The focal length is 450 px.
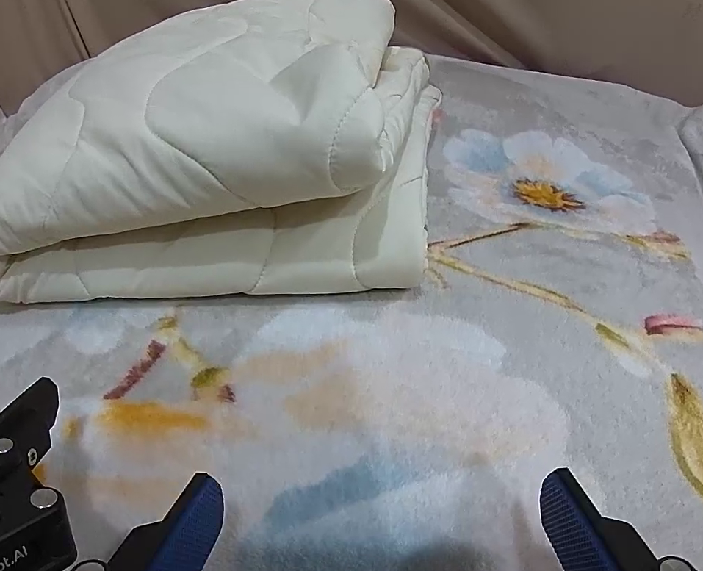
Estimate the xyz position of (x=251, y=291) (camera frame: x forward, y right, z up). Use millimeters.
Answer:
(205, -45, -2)

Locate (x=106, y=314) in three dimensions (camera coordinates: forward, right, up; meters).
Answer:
(0.208, -0.124, -0.010)

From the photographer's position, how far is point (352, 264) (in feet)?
0.652

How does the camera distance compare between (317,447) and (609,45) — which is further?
(609,45)

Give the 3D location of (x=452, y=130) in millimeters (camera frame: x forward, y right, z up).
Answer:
(365, 82, 132)

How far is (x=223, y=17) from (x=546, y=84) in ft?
1.251

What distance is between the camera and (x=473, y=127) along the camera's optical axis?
14.46 inches

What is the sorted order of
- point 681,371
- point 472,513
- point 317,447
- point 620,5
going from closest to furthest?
point 472,513 → point 317,447 → point 681,371 → point 620,5

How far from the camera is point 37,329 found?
0.203m

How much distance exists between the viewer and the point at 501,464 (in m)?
0.139

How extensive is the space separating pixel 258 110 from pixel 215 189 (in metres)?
0.033

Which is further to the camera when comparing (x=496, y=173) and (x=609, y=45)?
(x=609, y=45)

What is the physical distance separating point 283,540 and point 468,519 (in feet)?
0.186

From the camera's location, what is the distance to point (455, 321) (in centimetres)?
19.7

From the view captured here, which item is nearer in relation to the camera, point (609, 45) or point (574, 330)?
point (574, 330)

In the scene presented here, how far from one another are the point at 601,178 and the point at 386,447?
294 millimetres

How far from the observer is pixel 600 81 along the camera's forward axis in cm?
51.0

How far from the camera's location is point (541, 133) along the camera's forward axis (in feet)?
1.200

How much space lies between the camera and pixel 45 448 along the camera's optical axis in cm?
11.5

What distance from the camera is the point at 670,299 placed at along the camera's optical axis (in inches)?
8.32

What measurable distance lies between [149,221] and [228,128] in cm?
5.4

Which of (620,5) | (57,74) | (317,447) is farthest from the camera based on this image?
(57,74)

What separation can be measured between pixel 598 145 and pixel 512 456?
0.335 m
